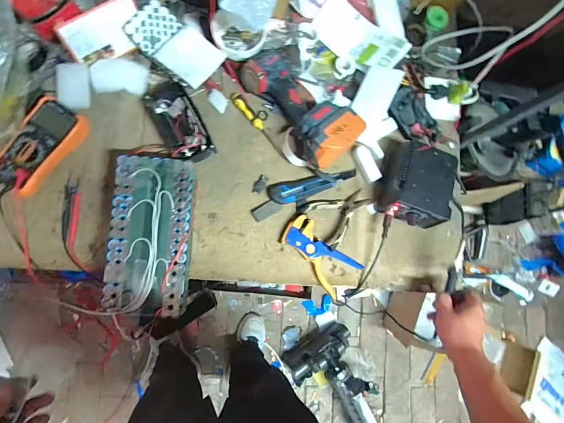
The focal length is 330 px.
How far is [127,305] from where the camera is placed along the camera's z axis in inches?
20.92

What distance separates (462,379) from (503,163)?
1.999 ft

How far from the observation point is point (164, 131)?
65.5 cm

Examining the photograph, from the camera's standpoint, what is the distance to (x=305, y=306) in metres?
1.355

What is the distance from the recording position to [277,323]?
4.375 ft

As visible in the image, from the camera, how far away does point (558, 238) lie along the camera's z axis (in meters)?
1.500

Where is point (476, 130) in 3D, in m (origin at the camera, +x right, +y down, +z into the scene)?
(0.451, -0.187, 0.789)

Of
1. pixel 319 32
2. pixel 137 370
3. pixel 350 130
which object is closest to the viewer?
pixel 350 130

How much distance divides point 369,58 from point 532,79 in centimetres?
73.0

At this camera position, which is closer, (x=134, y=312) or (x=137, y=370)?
(x=134, y=312)

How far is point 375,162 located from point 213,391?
3.448ft

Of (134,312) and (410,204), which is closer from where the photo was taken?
(134,312)

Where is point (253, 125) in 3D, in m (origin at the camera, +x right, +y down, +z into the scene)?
(-0.059, -0.177, 0.684)

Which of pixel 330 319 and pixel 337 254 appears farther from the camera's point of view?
pixel 330 319

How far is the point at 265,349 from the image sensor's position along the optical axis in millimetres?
1302

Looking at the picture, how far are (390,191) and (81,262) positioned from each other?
1.967 ft

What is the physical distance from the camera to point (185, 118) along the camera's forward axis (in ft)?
2.114

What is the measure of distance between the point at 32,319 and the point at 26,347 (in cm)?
10.5

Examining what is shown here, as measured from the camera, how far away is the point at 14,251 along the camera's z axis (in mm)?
567

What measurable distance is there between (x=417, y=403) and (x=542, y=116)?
1161 mm

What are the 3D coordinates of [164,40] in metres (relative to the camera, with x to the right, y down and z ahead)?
(-0.235, -0.342, 0.665)

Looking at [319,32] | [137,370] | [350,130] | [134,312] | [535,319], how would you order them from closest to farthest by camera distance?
1. [134,312]
2. [350,130]
3. [319,32]
4. [137,370]
5. [535,319]

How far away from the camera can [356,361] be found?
53.83 inches
